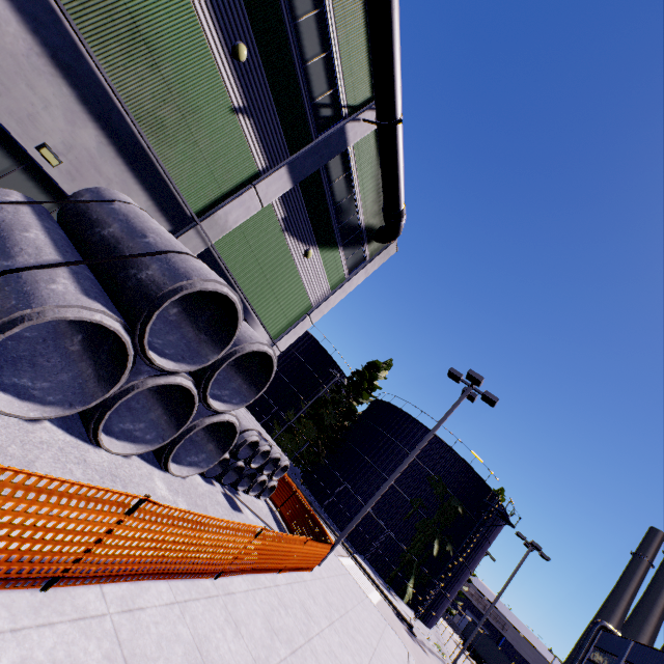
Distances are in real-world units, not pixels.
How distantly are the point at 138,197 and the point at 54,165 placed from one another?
211cm

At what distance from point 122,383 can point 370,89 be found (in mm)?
14587

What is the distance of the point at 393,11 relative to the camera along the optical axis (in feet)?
35.3

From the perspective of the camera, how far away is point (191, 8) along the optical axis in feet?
28.5

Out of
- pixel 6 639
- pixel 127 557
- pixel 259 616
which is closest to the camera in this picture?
pixel 6 639

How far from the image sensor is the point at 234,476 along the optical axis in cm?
1118

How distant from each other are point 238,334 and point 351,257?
12723 mm

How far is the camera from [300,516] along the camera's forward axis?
13211 millimetres

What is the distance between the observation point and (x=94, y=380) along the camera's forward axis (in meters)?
5.86

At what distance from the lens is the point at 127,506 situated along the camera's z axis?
3.34m

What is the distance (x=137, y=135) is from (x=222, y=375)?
7.14 m

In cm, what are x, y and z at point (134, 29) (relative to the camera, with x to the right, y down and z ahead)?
(-486, -744, 817)

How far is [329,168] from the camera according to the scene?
48.2 ft

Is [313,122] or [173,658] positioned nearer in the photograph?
[173,658]

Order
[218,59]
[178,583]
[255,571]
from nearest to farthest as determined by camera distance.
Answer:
[178,583], [255,571], [218,59]

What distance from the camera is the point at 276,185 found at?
42.4ft

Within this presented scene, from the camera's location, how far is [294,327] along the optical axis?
727 inches

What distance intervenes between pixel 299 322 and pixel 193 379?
1136 centimetres

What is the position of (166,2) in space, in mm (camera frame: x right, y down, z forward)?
(-4143, -8248, 8312)

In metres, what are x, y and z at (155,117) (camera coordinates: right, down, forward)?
(-5.00, -6.05, 9.38)

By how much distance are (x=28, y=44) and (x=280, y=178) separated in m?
7.33

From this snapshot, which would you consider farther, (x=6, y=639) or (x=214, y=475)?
(x=214, y=475)

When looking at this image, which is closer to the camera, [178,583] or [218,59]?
[178,583]
